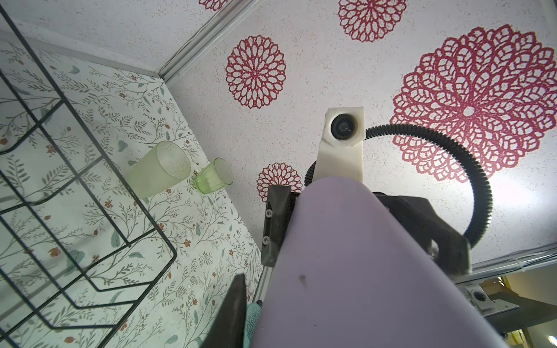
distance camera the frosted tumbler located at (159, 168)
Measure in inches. about 14 inches
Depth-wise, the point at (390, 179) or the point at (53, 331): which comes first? the point at (53, 331)
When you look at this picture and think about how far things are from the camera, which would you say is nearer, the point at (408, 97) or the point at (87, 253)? the point at (87, 253)
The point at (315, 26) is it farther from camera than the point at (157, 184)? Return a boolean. true
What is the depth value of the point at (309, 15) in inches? about 23 inches
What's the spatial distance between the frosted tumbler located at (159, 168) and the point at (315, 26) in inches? about 23 inches
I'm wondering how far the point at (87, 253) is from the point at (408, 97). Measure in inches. about 32 inches
